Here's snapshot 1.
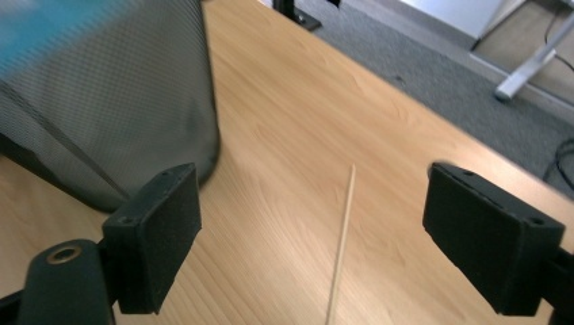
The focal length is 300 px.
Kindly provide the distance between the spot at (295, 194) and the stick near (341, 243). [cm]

Roughly 7.9 centimetres

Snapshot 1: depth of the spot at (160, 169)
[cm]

Roughly 29.7 centimetres

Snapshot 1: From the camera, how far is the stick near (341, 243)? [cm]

Roughly 33.0 centimetres

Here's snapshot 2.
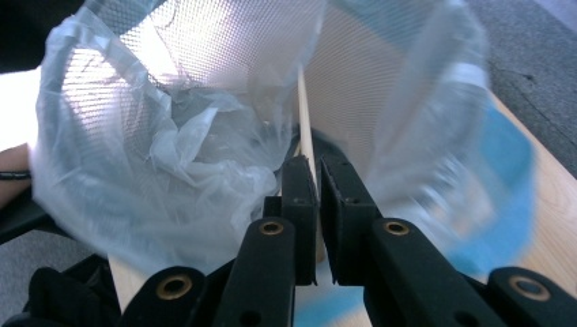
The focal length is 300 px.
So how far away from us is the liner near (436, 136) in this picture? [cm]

Roughly 14.2 centimetres

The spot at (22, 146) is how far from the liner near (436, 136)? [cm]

Roughly 49.9 centimetres

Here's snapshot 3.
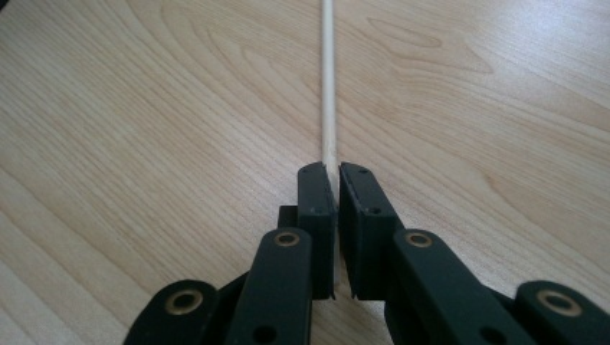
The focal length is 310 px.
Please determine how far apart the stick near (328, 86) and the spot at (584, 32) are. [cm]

Roughly 12.3 centimetres

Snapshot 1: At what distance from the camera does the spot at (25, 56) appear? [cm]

Roughly 12.1 centimetres

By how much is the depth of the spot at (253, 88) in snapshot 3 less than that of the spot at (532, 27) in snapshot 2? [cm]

113.5 centimetres

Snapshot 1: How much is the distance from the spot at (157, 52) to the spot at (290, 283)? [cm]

Roughly 24.6 centimetres

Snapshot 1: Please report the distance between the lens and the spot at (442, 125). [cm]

Roughly 42.8 centimetres

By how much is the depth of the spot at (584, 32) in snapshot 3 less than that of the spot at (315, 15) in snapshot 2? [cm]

11.0 centimetres

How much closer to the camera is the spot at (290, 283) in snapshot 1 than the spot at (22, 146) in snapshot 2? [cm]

9.0 centimetres

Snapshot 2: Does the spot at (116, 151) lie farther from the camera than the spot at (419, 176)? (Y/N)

Y

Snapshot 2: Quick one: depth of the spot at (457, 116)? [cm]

Roughly 14.2 centimetres

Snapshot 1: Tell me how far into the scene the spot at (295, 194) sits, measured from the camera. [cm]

Roughly 36.3 centimetres

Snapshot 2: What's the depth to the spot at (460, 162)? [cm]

Roughly 13.2 centimetres

